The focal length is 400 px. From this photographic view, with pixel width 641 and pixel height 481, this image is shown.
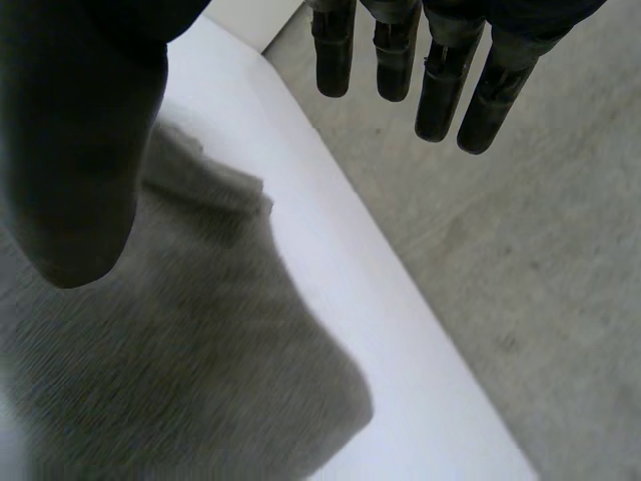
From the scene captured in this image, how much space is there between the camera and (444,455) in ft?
1.430

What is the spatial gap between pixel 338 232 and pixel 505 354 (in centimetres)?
30.5

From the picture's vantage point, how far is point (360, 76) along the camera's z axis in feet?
2.497

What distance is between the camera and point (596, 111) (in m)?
0.539

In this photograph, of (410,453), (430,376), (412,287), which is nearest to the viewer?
(410,453)

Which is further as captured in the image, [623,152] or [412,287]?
[412,287]

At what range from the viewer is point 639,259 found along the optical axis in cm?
50.0

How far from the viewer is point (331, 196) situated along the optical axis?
65.8 centimetres

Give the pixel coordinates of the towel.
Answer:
(189, 381)

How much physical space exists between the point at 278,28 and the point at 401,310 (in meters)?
0.670

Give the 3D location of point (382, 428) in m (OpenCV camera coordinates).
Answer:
(0.065, 0.191, 0.393)

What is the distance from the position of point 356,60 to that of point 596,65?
0.400 meters

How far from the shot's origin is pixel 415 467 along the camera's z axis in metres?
0.393

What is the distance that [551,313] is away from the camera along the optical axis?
55.0 centimetres

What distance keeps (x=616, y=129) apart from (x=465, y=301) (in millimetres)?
312

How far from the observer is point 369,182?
28.81 inches

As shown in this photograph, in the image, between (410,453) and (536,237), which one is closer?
(410,453)

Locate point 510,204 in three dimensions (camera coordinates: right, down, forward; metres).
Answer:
(0.291, -0.049, 0.592)
